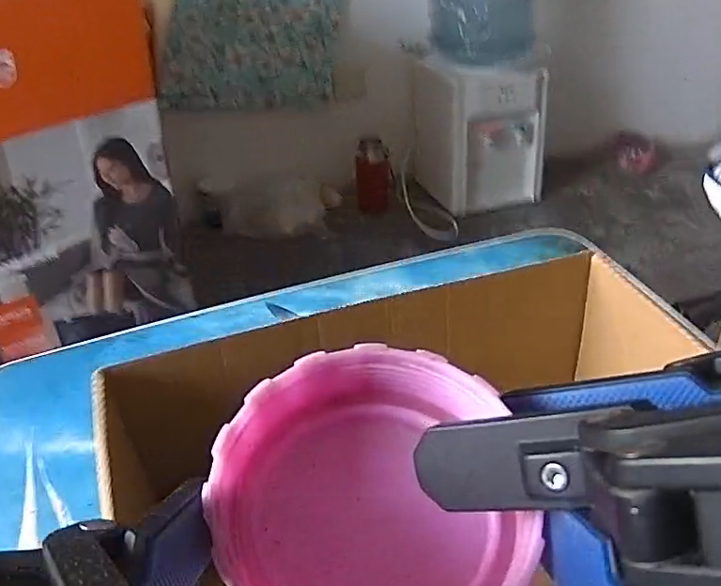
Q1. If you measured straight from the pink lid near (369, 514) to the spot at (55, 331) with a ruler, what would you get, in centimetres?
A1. Approx. 109.8 centimetres

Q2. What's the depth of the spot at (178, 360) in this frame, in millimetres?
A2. Approx. 380 millimetres

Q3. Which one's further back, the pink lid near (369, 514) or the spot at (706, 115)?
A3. The spot at (706, 115)

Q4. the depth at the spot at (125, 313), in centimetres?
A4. Approx. 115.4 centimetres

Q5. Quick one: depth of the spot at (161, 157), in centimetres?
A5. Approx. 105.7 centimetres

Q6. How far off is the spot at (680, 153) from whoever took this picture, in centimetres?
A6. Approx. 211.3 centimetres

